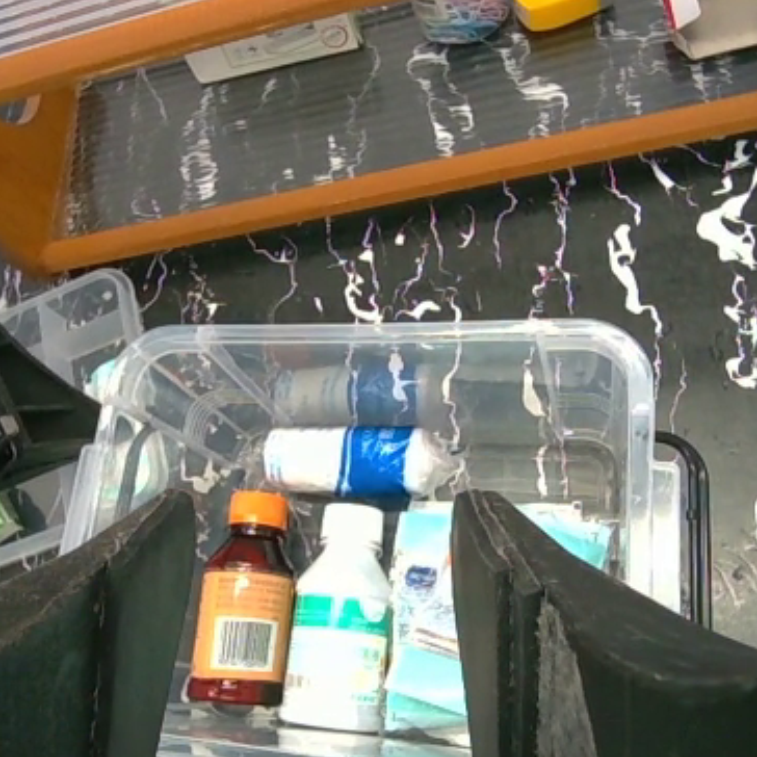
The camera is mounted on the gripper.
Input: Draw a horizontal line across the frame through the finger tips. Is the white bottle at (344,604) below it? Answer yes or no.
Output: yes
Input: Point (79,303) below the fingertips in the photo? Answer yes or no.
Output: no
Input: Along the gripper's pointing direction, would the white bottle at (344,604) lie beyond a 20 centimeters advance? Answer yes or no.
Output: no
